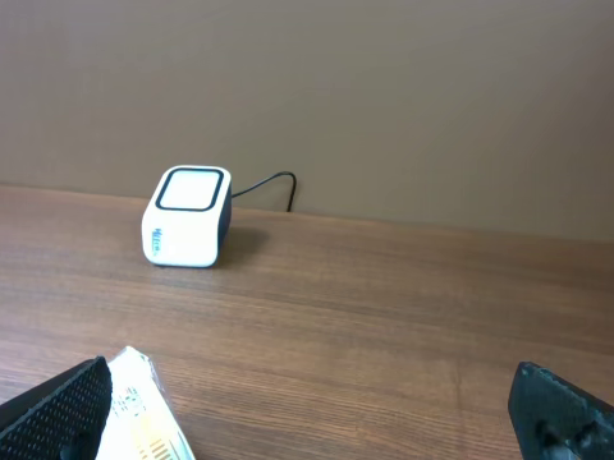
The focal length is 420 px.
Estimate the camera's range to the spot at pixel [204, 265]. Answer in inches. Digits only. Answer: 19.2
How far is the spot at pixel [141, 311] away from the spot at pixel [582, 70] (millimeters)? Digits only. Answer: 582
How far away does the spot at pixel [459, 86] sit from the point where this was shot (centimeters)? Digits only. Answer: 53.2
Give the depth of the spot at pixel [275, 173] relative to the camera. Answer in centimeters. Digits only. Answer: 62.7
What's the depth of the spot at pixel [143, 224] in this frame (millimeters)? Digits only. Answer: 477
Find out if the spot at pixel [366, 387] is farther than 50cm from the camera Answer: no
